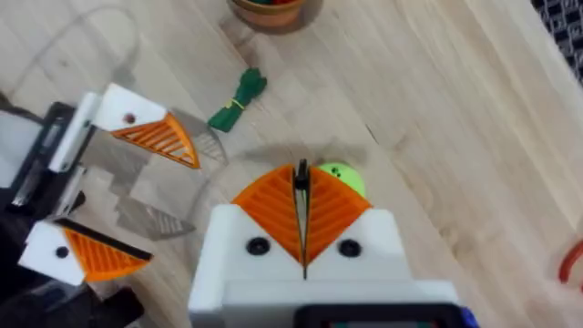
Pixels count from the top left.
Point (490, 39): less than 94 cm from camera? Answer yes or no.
Yes

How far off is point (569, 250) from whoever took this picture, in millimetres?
Roughly 538 mm.

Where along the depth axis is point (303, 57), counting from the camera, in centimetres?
Somewhere near 47.6 cm.

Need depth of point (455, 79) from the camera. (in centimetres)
Point (455, 79) sits about 50.2 cm away.

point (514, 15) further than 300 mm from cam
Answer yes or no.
Yes

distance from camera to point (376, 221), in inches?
About 6.1 in from the camera.

